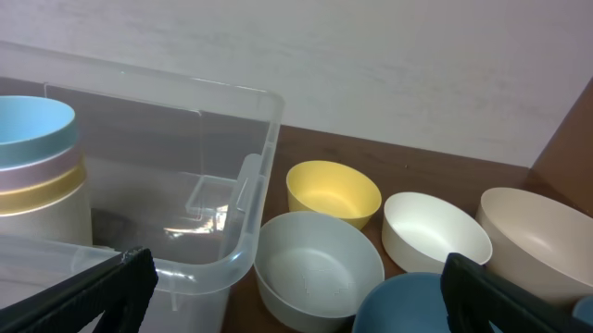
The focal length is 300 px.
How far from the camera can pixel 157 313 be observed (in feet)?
0.550

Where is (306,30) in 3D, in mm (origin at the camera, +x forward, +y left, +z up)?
(510, -21, 229)

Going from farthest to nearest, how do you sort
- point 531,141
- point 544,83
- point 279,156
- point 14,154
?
point 531,141 → point 544,83 → point 279,156 → point 14,154

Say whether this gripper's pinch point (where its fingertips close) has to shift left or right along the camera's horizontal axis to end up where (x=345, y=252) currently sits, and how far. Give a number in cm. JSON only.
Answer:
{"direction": "right", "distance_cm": 5.2}

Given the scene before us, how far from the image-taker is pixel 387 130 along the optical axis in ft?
1.963

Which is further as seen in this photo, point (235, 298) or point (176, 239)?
point (176, 239)

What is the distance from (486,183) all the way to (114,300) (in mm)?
605

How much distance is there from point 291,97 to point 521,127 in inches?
18.16

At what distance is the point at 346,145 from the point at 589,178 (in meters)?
0.421

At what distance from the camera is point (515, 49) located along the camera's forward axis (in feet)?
1.723

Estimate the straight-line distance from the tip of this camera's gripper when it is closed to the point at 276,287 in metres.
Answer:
0.201

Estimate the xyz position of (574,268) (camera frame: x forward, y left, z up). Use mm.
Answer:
(367, -344, -127)

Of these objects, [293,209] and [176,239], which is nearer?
[176,239]

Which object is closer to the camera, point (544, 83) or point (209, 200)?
point (209, 200)

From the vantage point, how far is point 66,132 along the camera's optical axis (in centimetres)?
20.5

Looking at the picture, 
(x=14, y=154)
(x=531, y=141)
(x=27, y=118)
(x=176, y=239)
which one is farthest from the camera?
(x=531, y=141)

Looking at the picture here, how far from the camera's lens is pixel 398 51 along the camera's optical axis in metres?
0.527

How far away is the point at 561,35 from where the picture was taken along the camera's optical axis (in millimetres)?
516

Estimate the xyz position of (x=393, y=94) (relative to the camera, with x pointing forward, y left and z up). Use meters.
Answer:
(0.564, -0.187, 0.133)

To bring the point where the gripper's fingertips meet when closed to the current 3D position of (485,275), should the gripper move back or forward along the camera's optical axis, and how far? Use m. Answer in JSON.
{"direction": "back", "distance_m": 0.019}

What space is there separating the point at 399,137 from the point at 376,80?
0.128 m

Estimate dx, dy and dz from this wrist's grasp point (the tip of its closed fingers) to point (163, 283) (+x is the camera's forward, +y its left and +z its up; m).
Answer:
(0.044, 0.060, -0.020)

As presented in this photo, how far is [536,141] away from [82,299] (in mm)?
770

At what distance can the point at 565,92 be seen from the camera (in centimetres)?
56.0

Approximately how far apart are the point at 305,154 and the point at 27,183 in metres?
0.376

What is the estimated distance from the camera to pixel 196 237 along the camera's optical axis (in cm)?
31.2

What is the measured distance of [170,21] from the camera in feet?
1.651
